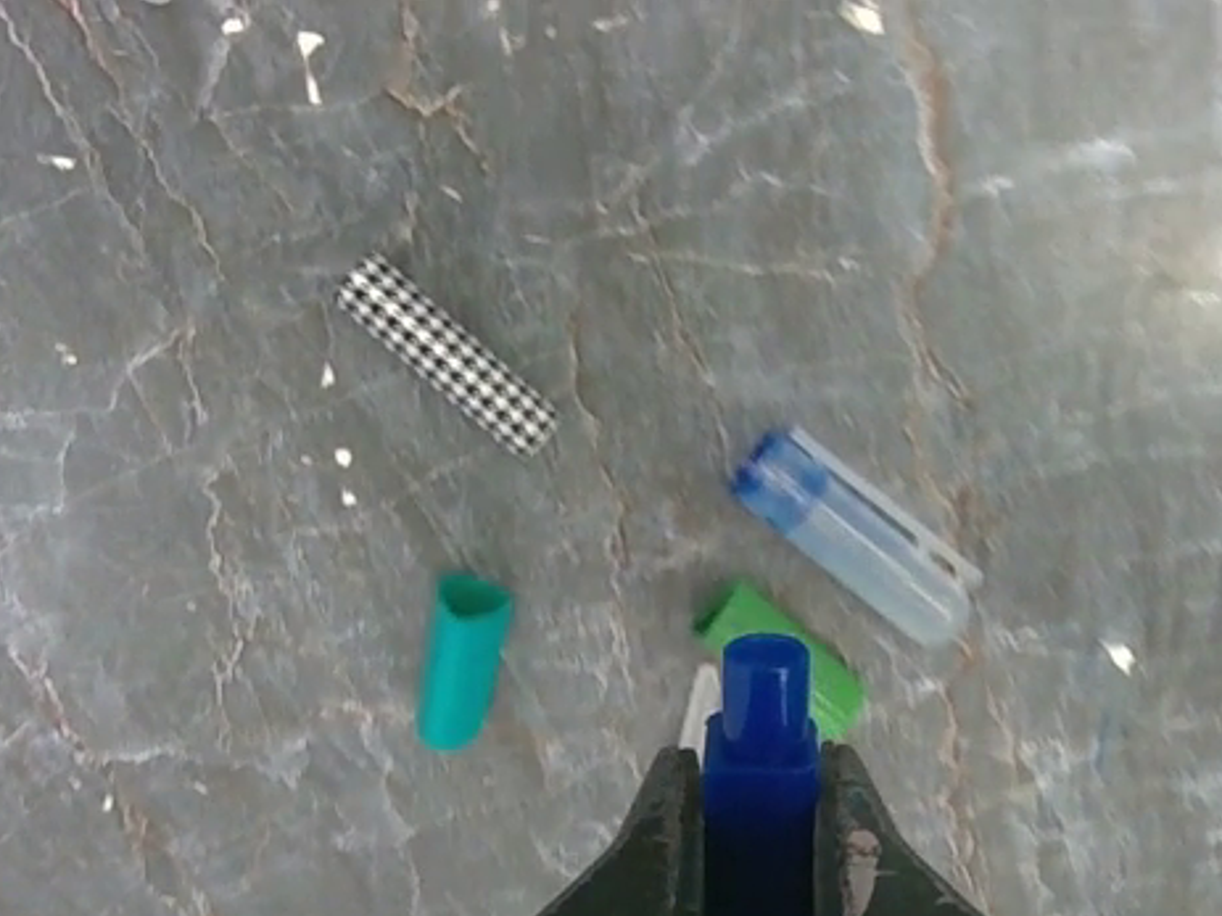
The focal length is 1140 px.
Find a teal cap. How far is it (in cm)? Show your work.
Position in the image: (471, 624)
Opposite edges: (450, 748), (477, 578)
Span in the image = sqrt((477 - 450)**2 + (748 - 578)**2) = 172 px
Physical span ~ 3.1 cm
Distance = focal length * physical span / span in the image = 1140 * 3.1 / 172 = 20.5 cm
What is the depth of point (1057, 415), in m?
0.171
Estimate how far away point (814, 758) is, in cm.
13.3
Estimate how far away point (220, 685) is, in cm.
21.2
